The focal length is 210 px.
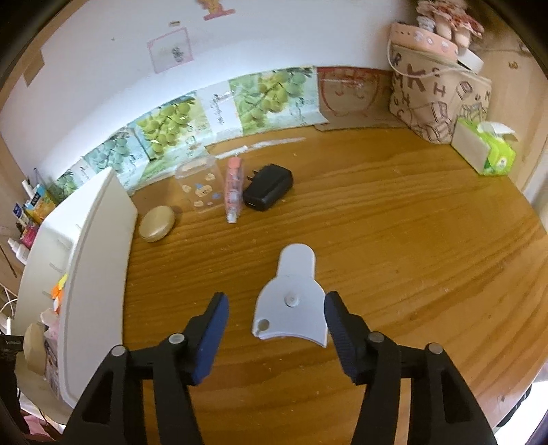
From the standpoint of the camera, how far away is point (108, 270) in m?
0.177

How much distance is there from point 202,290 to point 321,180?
7.24 inches

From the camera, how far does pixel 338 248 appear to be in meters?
0.194

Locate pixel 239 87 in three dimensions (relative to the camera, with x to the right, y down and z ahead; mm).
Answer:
(-67, -274, 296)

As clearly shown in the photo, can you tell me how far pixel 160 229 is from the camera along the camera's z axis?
0.744ft

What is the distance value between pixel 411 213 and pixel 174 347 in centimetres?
24.5

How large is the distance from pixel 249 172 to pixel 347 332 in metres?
0.250

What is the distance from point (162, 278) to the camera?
0.204 metres

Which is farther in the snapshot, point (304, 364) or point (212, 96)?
point (212, 96)

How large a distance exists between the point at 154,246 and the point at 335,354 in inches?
9.11

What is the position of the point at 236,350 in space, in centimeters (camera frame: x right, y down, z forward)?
(-3.3, 8.9, 15.5)

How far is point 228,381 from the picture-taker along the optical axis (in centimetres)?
14.0

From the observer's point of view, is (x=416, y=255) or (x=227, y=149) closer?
(x=416, y=255)

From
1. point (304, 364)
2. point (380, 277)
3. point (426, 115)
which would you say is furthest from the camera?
point (426, 115)

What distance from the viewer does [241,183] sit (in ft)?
0.717

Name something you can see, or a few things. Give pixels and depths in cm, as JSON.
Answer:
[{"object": "desk", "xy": [411, 246], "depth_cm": 18.1}]

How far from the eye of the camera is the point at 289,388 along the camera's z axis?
0.132 metres

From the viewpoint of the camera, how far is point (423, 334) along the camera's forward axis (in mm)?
134
